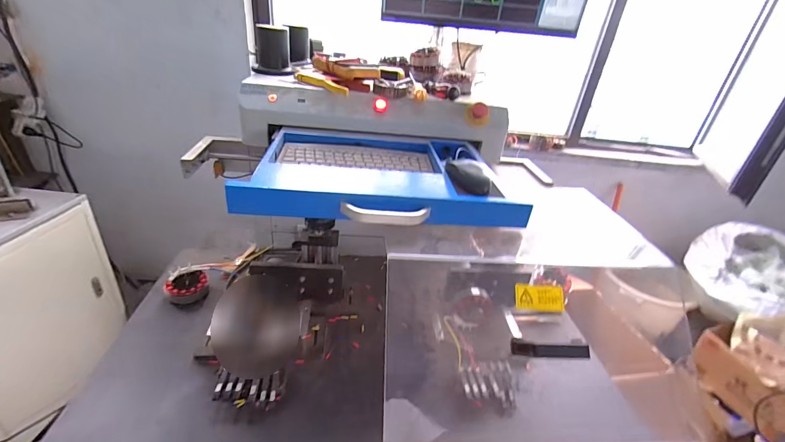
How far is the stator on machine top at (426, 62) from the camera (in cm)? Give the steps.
Edge pixels: (424, 47), (424, 81)
True span: about 9.4 cm
Span in pixels = 81 - 47 = 34 px
Focal length: about 370 px
Distance = focal length * true span / span in pixels = 370 * 9.4 / 34 = 102.3 cm
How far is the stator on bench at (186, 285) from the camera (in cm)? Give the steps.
Edge pixels: (163, 287), (209, 287)
True span: about 10.5 cm
Span in pixels = 209 - 163 = 46 px
Distance = focal length * true span / span in pixels = 370 * 10.5 / 46 = 84.5 cm
